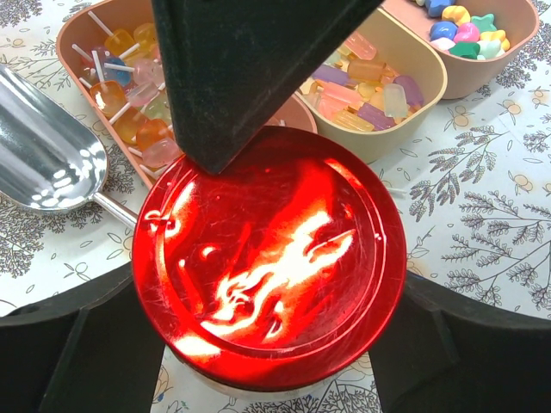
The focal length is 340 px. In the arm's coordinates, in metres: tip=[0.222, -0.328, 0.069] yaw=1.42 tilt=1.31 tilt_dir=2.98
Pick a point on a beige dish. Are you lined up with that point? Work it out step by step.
Beige dish: pixel (408, 55)
Spot straight below the gripper: (265, 250)
Gap right in the image ≈ 0.101 m
Gap up in the image ≈ 0.154 m
Image right, in the arm's axes = (cos(yaw), sin(yaw)) = (cos(1.42), sin(1.42)) = (0.150, 0.989)
Image up, in the arm's axes = (-sin(yaw), cos(yaw)) = (-0.989, 0.150)
Move = gap right * image right + gap up * image up = 0.101 * (0.150, 0.989) + 0.154 * (-0.989, 0.150) = (-0.137, 0.123) m
Target = tip + move = (0.222, -0.328) + (-0.137, 0.123) = (0.085, -0.205) m
Length of the move = sqrt((-0.137)^2 + 0.123^2) = 0.184 m
Lined up (within 0.02 m)? 0.184 >= 0.02, so no
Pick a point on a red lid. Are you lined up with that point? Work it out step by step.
Red lid: pixel (269, 261)
Spot straight below the gripper: (265, 250)
Gap right in the image ≈ -0.002 m
Gap up in the image ≈ -0.025 m
Image right, in the arm's axes = (cos(yaw), sin(yaw)) = (cos(1.42), sin(1.42)) = (0.150, 0.989)
Image up, in the arm's axes = (-sin(yaw), cos(yaw)) = (-0.989, 0.150)
Move = gap right * image right + gap up * image up = -0.002 * (0.150, 0.989) + (-0.025) * (-0.989, 0.150) = (0.024, -0.006) m
Target = tip + move = (0.222, -0.328) + (0.024, -0.006) = (0.246, -0.334) m
Length of the move = sqrt(0.024^2 + (-0.006)^2) = 0.025 m
Lined up (within 0.02 m)? 0.025 >= 0.02, so no
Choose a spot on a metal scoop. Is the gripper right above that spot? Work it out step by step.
Metal scoop: pixel (54, 163)
Spot straight below the gripper: (265, 250)
Gap right in the image ≈ -0.128 m
Gap up in the image ≈ 0.064 m
Image right, in the arm's axes = (cos(yaw), sin(yaw)) = (cos(1.42), sin(1.42)) = (0.150, 0.989)
Image up, in the arm's axes = (-sin(yaw), cos(yaw)) = (-0.989, 0.150)
Move = gap right * image right + gap up * image up = -0.128 * (0.150, 0.989) + 0.064 * (-0.989, 0.150) = (-0.082, -0.117) m
Target = tip + move = (0.222, -0.328) + (-0.082, -0.117) = (0.140, -0.445) m
Length of the move = sqrt((-0.082)^2 + (-0.117)^2) = 0.143 m
Lined up (within 0.02 m)? 0.143 >= 0.02, so no
